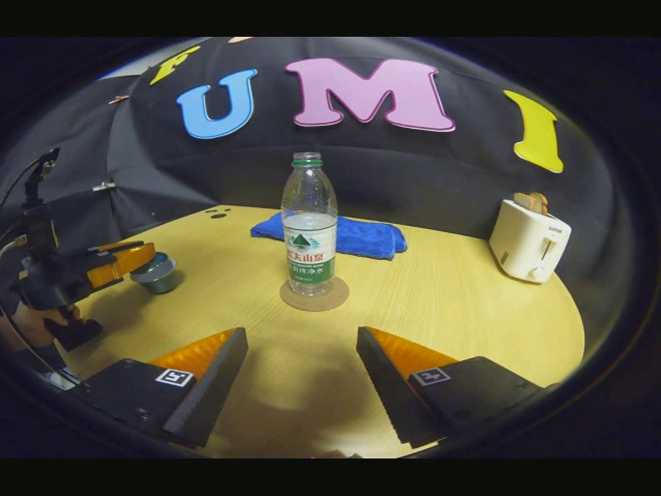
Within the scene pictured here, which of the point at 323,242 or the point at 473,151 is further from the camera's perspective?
the point at 473,151

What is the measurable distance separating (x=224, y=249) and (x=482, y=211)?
626 millimetres

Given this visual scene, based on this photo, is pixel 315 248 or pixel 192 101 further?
pixel 192 101

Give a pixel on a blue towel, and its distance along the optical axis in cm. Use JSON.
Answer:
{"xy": [353, 237], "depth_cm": 42.3}

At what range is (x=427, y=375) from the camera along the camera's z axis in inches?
2.76

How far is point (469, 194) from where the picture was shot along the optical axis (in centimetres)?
43.4

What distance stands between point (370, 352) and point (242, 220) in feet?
1.928

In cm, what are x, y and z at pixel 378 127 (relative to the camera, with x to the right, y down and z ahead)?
(11.3, -29.6, 40.8)

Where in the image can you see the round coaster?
(314, 300)

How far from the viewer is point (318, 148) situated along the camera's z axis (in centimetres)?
48.8

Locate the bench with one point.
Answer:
(467, 311)

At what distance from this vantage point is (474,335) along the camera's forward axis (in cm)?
20.9

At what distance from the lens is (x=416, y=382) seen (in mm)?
68

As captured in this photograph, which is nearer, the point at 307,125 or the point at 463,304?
the point at 463,304

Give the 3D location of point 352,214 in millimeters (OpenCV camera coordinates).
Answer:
(61, -104, 597)

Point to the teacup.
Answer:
[158,273]

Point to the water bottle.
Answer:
(309, 224)

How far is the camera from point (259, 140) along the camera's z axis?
1.680ft

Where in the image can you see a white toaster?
(528,238)

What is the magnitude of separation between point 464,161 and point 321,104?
34.8 centimetres

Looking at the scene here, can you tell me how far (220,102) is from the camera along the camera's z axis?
0.436 metres

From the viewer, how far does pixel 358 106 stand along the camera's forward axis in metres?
0.384

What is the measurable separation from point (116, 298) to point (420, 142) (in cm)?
70.7
